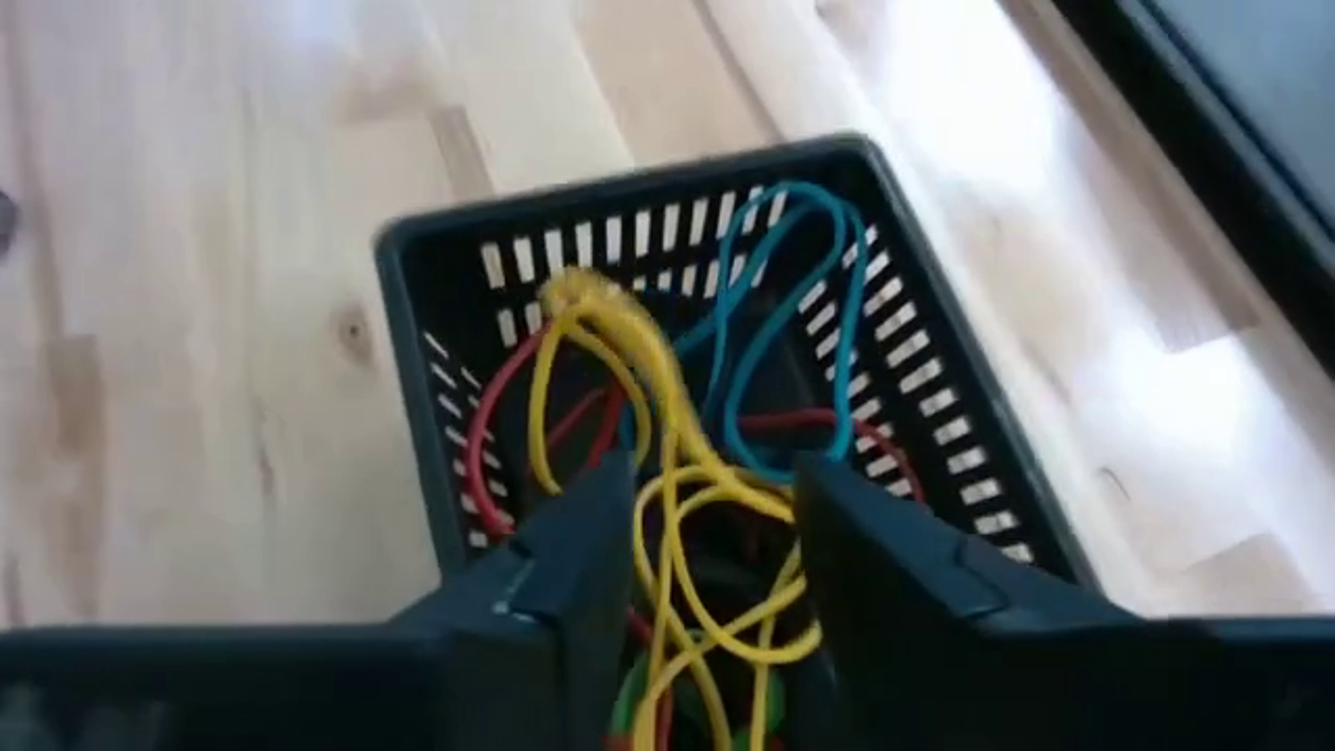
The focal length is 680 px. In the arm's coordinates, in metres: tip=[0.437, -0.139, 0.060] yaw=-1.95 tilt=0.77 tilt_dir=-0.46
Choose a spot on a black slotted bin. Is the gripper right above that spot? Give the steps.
Black slotted bin: pixel (470, 259)
Going straight down, the gripper lands at: (703, 528)
Error right in the picture: about -0.050 m
Error up in the picture: about 0.051 m
Picture right, in the arm's axes = (cos(yaw), sin(yaw)) = (cos(-1.95), sin(-1.95)) = (-0.370, -0.929)
Picture up, in the arm's axes = (-sin(yaw), cos(yaw)) = (0.929, -0.370)
Move = error right * picture right + error up * picture up = -0.050 * (-0.370, -0.929) + 0.051 * (0.929, -0.370) = (0.066, 0.028) m
Goal = tip + move = (0.437, -0.139) + (0.066, 0.028) = (0.503, -0.111) m
Distance to move = sqrt(0.066^2 + 0.028^2) = 0.072 m
Lined up (within 0.02 m)? 0.072 >= 0.02, so no
